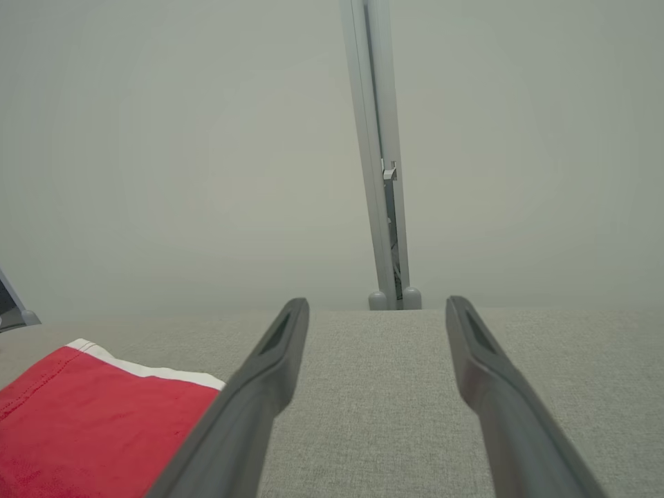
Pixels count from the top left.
Prompt: Quick one: depth of the garment at pixel (x=62, y=421)? No need to be exact.
Response: 24 cm

Prompt: Compute the depth difference, point (x=119, y=268) minus point (x=238, y=178). No need to be exact.
Response: 16 cm

Prompt: how far away is point (x=646, y=59) from the camera in this shot
No need to be exact.
Response: 46 cm

Prompt: For this image, determine the depth of point (x=389, y=129). No need to be exact.
Response: 61 cm

Prompt: Distance of point (x=224, y=299) from the lens? No need to be exact.
Response: 83 cm

Prompt: From the garment at pixel (x=62, y=421), how far is point (x=167, y=160)? No need to be exact.
Response: 58 cm

Prompt: What's the z-distance of point (x=400, y=301) from the camera? No need to be exact.
Response: 74 cm

Prompt: Tell me the distance from the viewpoint to point (x=167, y=160). No need to be exact.
Response: 72 cm

